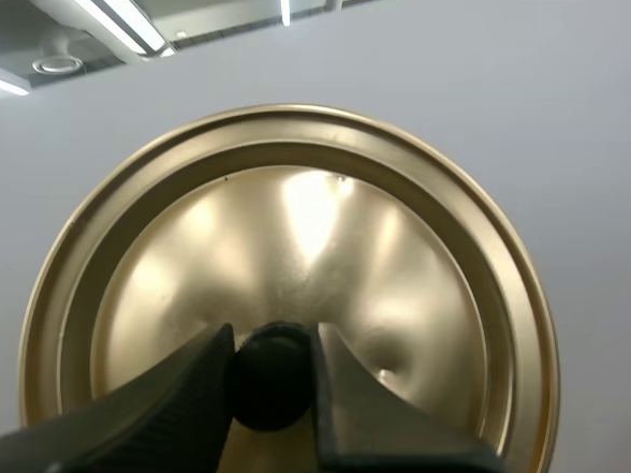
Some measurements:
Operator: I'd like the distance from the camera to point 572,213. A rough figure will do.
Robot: 374 mm
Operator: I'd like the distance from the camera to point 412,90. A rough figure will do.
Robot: 379 mm
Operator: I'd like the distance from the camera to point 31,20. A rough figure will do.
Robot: 3026 mm
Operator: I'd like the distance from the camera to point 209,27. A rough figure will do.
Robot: 3242 mm
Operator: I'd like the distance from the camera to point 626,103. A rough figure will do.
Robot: 379 mm
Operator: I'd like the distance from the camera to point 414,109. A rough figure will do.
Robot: 378 mm
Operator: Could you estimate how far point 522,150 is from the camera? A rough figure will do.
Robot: 378 mm
